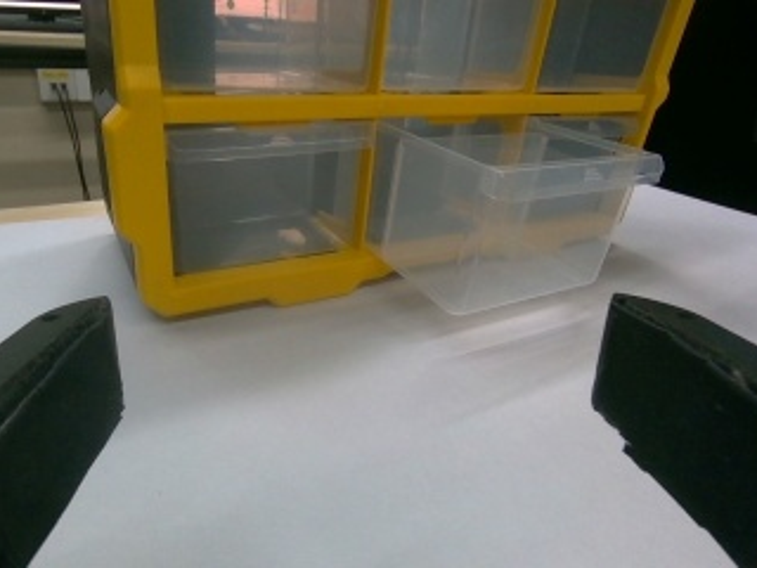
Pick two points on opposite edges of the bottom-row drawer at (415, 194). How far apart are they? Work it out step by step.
True span ≈ 9.8 cm
Endpoints: (414, 121), (417, 284)
Span in the image = √((417 - 414)² + (284 - 121)²) = 163 px
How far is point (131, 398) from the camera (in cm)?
23.0
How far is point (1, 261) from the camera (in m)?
0.333
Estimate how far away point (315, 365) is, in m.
0.261
